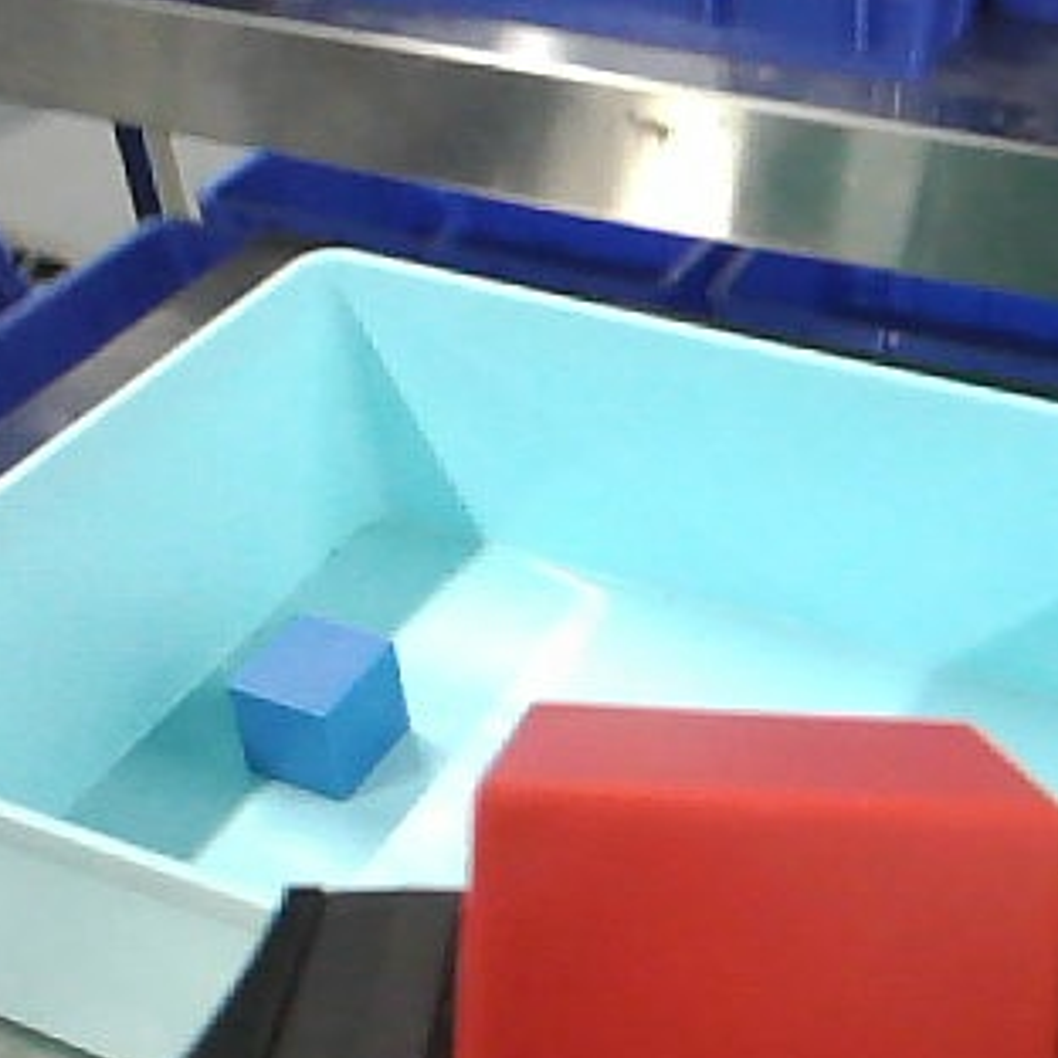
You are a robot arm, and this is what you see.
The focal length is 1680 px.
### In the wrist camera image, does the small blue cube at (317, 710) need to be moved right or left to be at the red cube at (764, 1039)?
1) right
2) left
1

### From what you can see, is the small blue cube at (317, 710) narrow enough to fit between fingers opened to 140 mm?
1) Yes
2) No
1

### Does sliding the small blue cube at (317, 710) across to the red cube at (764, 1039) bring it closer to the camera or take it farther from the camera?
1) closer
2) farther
1

